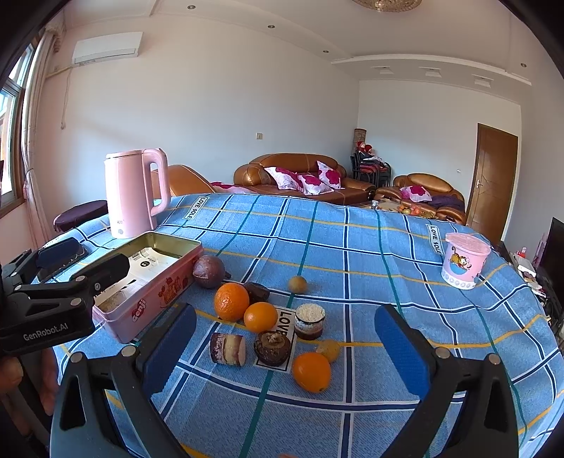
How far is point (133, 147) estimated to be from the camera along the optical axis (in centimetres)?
170.2

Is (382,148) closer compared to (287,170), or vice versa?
(287,170)

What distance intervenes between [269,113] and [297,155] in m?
0.75

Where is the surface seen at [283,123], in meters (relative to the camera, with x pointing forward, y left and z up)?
(2.868, 0.016, 1.774)

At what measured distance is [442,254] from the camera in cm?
40.5

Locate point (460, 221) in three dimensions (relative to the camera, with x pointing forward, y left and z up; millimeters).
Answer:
(2369, -2548, 313)

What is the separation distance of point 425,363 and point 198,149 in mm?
2669

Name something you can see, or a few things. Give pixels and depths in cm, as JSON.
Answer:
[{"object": "big orange", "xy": [232, 301], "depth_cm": 23.1}, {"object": "small jar", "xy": [309, 321], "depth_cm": 21.7}, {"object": "worktop", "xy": [388, 247], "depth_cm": 42.8}, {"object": "tiny round fruit", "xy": [298, 284], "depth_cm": 29.6}, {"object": "pink cup", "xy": [464, 262], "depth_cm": 28.6}, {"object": "pink kettle", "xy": [132, 194], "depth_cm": 41.7}]

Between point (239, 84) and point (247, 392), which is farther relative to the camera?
point (239, 84)

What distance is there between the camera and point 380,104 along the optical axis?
3.50 meters

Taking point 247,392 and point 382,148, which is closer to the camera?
point 247,392

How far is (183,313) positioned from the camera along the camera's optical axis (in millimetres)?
91

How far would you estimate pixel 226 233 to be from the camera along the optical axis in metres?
0.47

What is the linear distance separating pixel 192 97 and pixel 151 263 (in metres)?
2.45

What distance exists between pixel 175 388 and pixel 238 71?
308.5cm

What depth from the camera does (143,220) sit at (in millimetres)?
458

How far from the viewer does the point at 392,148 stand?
3625 millimetres

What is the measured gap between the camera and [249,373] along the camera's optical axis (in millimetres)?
179
